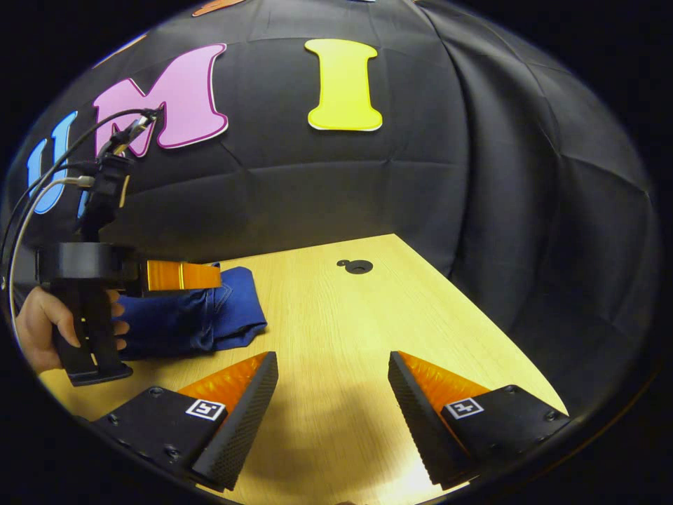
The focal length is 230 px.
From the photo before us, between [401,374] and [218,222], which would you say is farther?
[218,222]

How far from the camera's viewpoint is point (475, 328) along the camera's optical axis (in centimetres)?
25.5

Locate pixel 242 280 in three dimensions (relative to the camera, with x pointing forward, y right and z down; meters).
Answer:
(0.383, -0.172, 0.059)

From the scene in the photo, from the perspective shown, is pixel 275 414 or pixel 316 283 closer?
pixel 275 414

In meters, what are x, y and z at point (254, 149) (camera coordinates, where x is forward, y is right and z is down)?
(0.381, -0.158, -0.233)

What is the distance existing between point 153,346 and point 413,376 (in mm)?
334

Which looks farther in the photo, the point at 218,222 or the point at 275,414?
the point at 218,222

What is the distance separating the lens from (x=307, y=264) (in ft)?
1.539

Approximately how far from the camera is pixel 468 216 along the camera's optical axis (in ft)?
1.828

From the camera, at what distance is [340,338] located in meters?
0.278

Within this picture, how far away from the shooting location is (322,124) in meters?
0.388

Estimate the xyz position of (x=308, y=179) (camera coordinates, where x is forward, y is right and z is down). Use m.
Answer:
(0.447, -0.058, -0.173)

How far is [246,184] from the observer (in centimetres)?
41.7

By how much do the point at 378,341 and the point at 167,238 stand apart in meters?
0.513

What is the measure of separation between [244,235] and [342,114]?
371 mm

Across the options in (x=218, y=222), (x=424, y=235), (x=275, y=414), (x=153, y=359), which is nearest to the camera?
(x=275, y=414)

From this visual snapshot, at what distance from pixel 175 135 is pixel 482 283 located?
873mm

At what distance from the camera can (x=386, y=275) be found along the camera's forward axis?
0.409 metres

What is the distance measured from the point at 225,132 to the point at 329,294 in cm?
40.1

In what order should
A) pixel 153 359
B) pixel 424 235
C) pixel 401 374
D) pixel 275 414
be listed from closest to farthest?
1. pixel 401 374
2. pixel 275 414
3. pixel 153 359
4. pixel 424 235

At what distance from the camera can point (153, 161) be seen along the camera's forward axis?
312 millimetres

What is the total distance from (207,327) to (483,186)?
69.7cm

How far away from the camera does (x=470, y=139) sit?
0.467 meters
